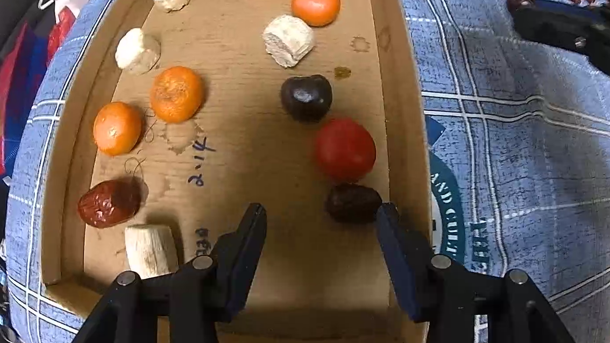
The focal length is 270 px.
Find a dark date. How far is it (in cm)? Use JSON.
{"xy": [352, 203], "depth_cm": 12.4}
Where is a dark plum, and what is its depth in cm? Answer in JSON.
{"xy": [306, 98], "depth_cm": 13.7}
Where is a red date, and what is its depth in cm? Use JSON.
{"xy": [108, 203], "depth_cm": 10.6}
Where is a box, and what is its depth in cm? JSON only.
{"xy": [401, 70], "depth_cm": 14.3}
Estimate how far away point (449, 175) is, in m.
0.145
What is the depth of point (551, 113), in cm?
17.0
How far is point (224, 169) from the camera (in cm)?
13.9
